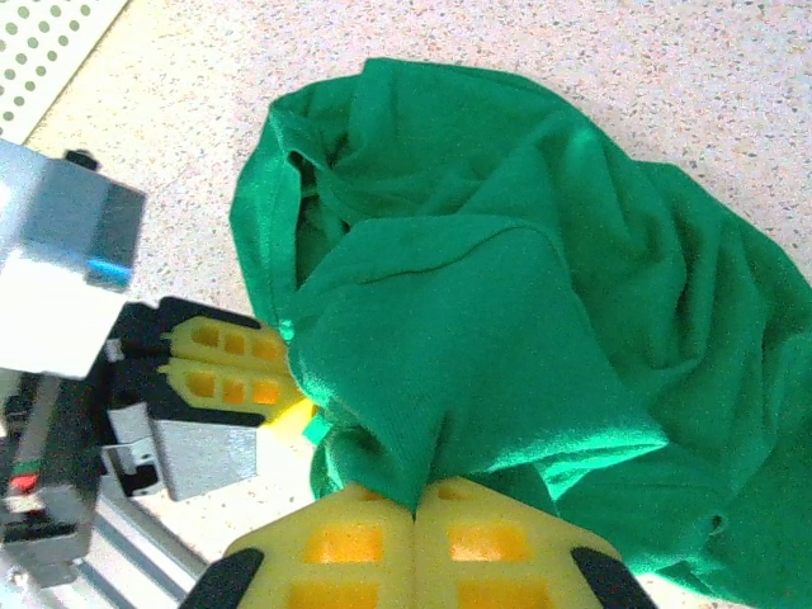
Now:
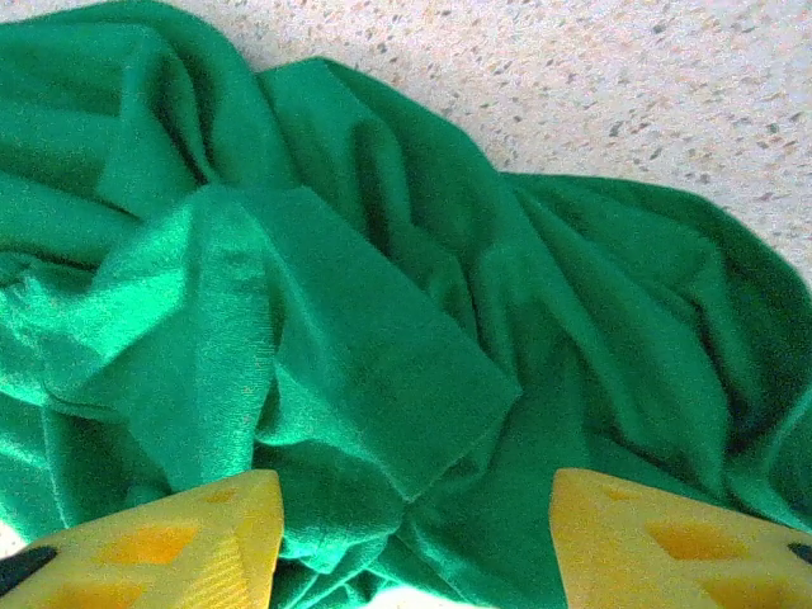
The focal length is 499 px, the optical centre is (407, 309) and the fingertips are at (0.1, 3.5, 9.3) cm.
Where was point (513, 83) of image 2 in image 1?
[797, 219]
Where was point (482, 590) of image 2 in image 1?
[730, 588]
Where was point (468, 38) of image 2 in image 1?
[766, 178]
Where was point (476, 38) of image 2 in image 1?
[773, 180]
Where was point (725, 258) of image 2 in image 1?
out of view
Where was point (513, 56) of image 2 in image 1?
[801, 200]
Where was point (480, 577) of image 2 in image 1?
[729, 578]
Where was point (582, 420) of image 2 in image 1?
out of view
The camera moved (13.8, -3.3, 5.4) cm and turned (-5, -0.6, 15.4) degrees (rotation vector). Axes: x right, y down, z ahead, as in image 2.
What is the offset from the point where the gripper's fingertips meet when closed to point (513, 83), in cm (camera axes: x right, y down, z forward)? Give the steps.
Match in image 1: (797, 219)
Lens distortion: small
Corrected for the turn = (797, 219) rotated by (5, 0.6, -15.4) degrees = (772, 67)
Shift in x = 772 - 513 = 259 px
Pixels from centre = 772 - 407 = 365 px
Depth = (focal length * move right - pixels from centre * move ahead) / shift = (499 * 13.8 - 365 * 5.4) / 259 = (6886.2 - 1971) / 259 = 4915.2 / 259 = 19.0 cm
Right of the camera = (x - centre x) * depth / focal length = (513 - 407) * 19.0 / 499 = 4.0 cm
Down from the camera = (y - centre y) * depth / focal length = (83 - 309) * 19.0 / 499 = -8.6 cm
From the fingertips = (right, down, depth) - fingertips = (4.0, -8.6, 19.0) - (0.1, 3.5, 9.3) = (3.9, -12.1, 9.7) cm
Between the fingers? no
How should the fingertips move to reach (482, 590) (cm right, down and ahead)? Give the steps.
Match in image 1: (730, 588)
Lens distortion: small
Corrected for the turn = (730, 588) rotated by (5, 0.6, -15.4) degrees = (781, 444)
Shift in x = 781 - 482 = 299 px
Pixels from centre = 781 - 407 = 374 px
Depth = (focal length * move right - pixels from centre * move ahead) / shift = (499 * 13.8 - 374 * 5.4) / 299 = (6886.2 - 2019.6) / 299 = 4866.6 / 299 = 16.3 cm
Right of the camera = (x - centre x) * depth / focal length = (482 - 407) * 16.3 / 499 = 2.4 cm
Down from the camera = (y - centre y) * depth / focal length = (590 - 309) * 16.3 / 499 = 9.2 cm
From the fingertips = (right, down, depth) - fingertips = (2.4, 9.2, 16.3) - (0.1, 3.5, 9.3) = (2.3, 5.7, 7.0) cm
Between the fingers? no
